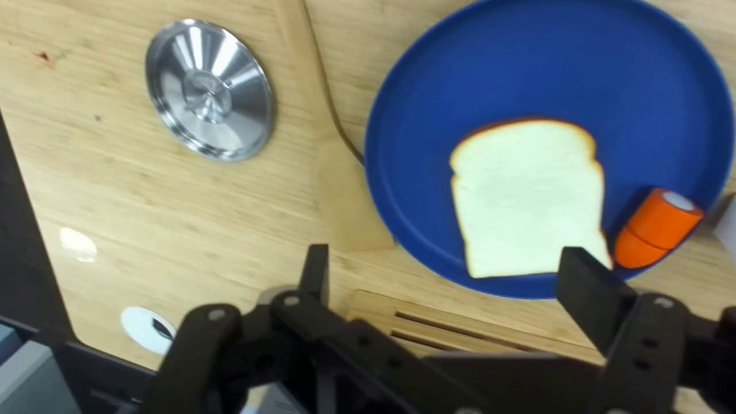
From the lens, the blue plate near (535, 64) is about 28.7 centimeters away.
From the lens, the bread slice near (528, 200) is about 32.2 centimeters away.
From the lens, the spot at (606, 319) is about 12.9 centimeters away.
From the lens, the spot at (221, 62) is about 34.2 centimeters away.
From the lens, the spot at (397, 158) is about 35.2 centimeters away.
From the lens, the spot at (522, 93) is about 30.0 centimeters away.
